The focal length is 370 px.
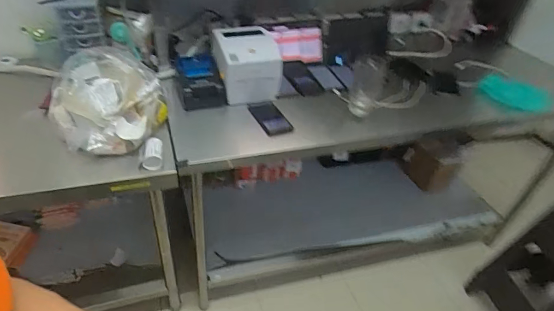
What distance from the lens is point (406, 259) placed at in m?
1.74

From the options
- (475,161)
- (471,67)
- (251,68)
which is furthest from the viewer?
(475,161)

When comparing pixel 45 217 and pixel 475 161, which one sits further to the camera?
pixel 475 161

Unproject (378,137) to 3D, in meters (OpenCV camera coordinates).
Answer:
(0.300, -0.053, 1.150)

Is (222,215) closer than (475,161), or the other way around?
(222,215)

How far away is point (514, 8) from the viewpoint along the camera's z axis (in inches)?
70.97

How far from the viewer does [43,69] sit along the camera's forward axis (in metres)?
1.25

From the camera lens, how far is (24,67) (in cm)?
125.4

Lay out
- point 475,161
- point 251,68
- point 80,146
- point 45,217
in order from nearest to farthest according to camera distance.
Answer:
point 80,146 → point 251,68 → point 45,217 → point 475,161

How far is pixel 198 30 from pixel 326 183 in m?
1.00

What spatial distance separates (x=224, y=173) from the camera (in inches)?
67.84

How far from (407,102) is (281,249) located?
735mm

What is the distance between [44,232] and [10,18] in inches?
31.28

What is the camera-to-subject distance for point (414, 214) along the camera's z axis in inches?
76.05

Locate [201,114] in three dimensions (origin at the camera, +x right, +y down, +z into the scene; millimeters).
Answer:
(-235, -125, 1128)

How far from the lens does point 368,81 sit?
128.0cm

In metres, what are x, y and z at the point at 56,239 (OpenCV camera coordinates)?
(-0.870, 0.333, 1.355)

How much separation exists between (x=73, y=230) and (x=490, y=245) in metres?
1.76

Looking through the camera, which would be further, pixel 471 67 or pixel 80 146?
pixel 471 67

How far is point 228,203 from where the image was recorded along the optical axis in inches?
63.51

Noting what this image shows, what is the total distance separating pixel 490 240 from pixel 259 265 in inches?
41.41

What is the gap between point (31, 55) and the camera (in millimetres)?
1250

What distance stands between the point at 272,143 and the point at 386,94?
0.47 metres
